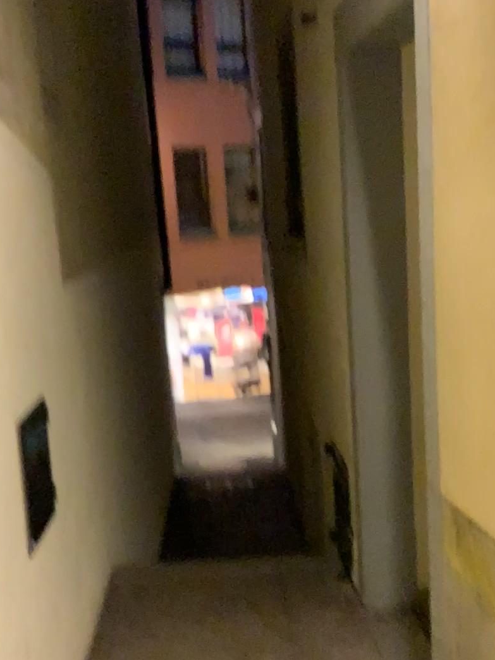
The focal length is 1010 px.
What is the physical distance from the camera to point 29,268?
4099mm

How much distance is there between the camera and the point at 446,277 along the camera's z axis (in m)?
2.90

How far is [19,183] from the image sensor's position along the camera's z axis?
3964 mm

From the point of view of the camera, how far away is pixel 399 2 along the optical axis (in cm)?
381

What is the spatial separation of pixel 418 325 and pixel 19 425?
4.89ft

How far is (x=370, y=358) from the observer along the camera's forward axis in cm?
459

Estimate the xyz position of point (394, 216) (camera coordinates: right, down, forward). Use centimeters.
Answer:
(66, -51, 456)

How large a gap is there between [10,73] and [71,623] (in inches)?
90.2

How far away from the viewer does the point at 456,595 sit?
2997 millimetres

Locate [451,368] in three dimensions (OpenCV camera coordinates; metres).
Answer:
(0.58, 0.11, 2.86)

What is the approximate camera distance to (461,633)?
297cm

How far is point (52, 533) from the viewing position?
4.23 m

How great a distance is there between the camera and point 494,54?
225 centimetres

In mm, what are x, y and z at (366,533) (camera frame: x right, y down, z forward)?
(551, 947, 4636)
